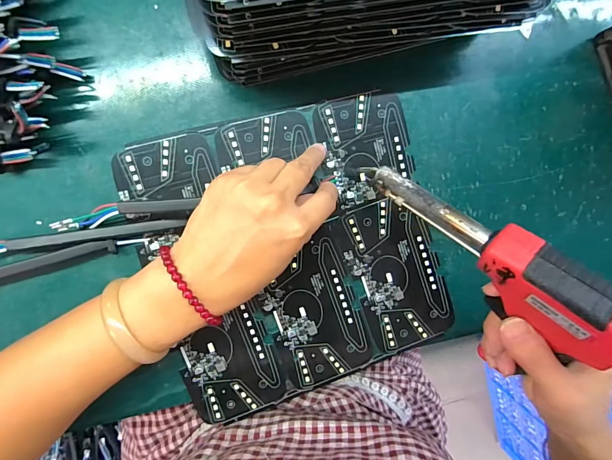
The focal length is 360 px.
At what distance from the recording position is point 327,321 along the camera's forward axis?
0.994 feet

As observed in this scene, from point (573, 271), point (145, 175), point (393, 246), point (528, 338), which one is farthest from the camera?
point (393, 246)

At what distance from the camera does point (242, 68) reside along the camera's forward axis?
0.844 ft

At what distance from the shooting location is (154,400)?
0.954 ft

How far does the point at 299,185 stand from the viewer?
0.238 metres

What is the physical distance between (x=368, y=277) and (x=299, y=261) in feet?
0.202

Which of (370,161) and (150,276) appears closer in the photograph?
(150,276)

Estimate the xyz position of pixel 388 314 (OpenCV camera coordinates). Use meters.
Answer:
(0.072, 0.074, 0.311)

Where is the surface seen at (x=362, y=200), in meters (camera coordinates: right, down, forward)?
(0.047, -0.024, 0.298)

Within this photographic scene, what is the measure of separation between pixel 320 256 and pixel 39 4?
277mm

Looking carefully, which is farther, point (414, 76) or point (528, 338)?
point (414, 76)

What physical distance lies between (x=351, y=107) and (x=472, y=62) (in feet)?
0.366

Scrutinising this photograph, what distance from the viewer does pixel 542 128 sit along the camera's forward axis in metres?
0.312

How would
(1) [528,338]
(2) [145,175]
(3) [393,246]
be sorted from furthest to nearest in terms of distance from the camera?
(3) [393,246]
(2) [145,175]
(1) [528,338]

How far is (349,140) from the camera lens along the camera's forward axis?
0.964ft

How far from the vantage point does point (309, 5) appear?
0.204 metres

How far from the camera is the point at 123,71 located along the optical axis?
26.8cm

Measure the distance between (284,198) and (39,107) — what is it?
7.49 inches

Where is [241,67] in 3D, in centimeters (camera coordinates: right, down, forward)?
(-4.7, -11.7, 25.8)

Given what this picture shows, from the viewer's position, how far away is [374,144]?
29.7 centimetres

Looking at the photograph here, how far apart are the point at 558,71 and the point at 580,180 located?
0.098 metres

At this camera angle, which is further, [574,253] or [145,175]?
[574,253]
